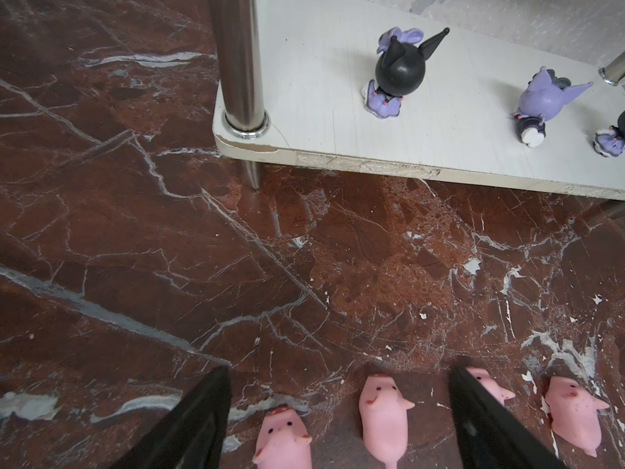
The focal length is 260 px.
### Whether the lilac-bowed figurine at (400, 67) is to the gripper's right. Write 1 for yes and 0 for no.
1

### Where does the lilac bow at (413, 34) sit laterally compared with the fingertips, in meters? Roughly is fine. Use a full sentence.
The side-to-side move that centers the gripper on the lilac bow at (413, 34) is 0.05 meters to the right.

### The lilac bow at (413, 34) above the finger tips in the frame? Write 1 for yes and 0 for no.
1.

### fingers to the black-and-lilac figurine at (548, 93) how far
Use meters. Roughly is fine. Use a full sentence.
The Euclidean distance from the gripper fingertips to the black-and-lilac figurine at (548, 93) is 0.28 meters.

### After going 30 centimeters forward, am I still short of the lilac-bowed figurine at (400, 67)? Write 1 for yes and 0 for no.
0

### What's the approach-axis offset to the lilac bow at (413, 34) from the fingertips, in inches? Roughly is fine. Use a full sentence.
The approach-axis offset between the TCP and the lilac bow at (413, 34) is 6 inches.

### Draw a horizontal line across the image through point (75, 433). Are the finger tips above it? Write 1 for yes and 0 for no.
1.

